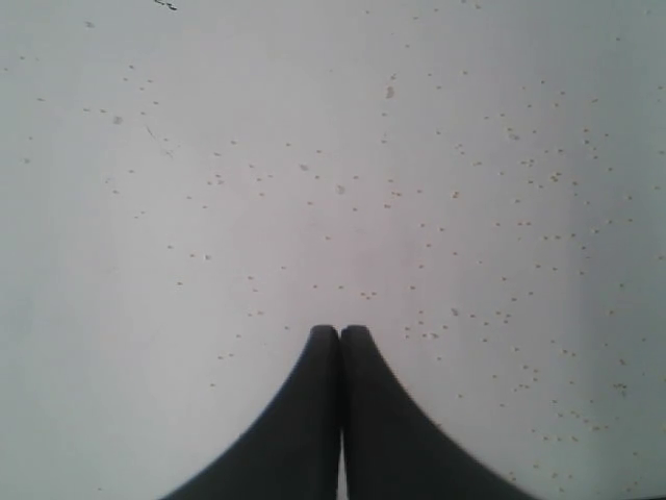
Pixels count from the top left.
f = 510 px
The surface at (507, 401) to the surface at (291, 215), how far? No need to be exact. Tell me briefly.
Approximately 16 cm.

What distance is the surface at (248, 424) from the camera at? No need to be exact. Tell me briefly.
I'd say 29 cm.

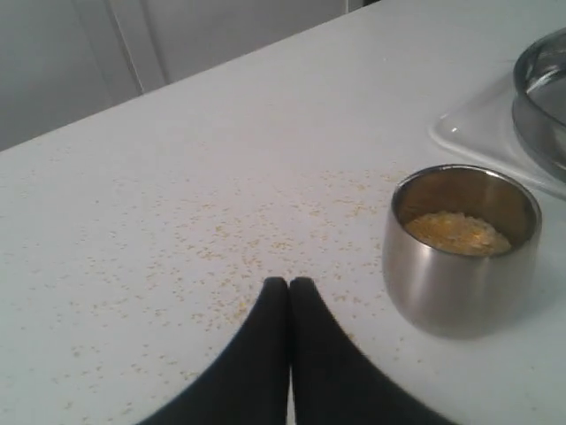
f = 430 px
The surface at (210, 84) to the surface at (422, 200), how far? No need to be exact. Tell me briefly.
Approximately 37 cm.

What distance is the surface at (63, 376) from the camera at? No need to be exact. Tell me briefly.
I'd say 26 cm.

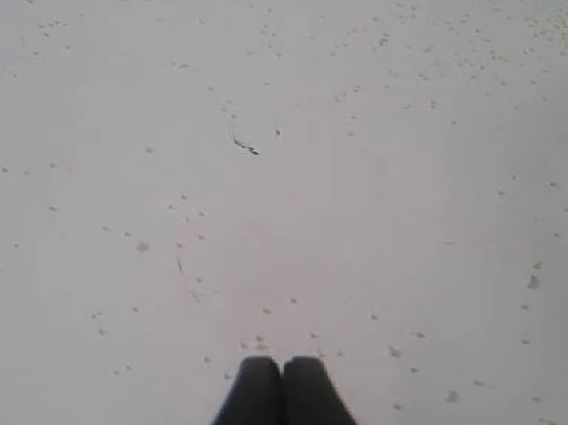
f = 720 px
The surface at (230, 103) to the surface at (77, 103), how far? No need to be exact. Tell me briefly.
Approximately 7 cm.

What distance is the surface at (374, 15) from the camera at? No need to be exact. Tell me briefly.
I'd say 38 cm.

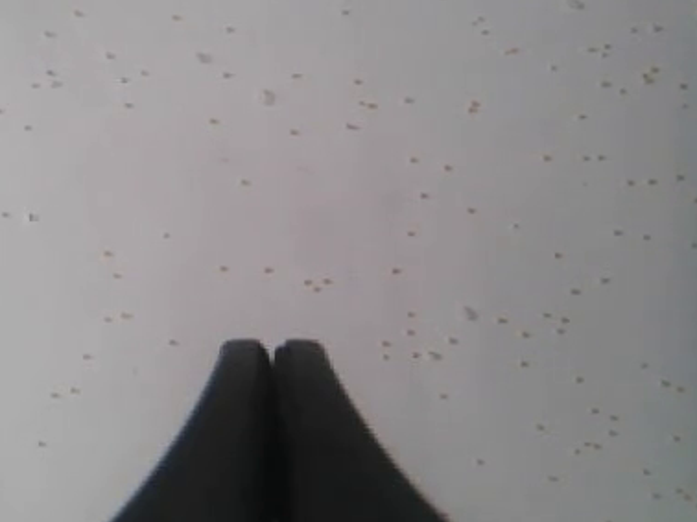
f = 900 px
The surface at (576, 94) to the surface at (253, 196), how far? No need to be exact. Tell me briefly.
Approximately 10 cm.

What distance is the surface at (590, 495) from the camera at? No need to be exact. Tell me briefly.
I'd say 30 cm.

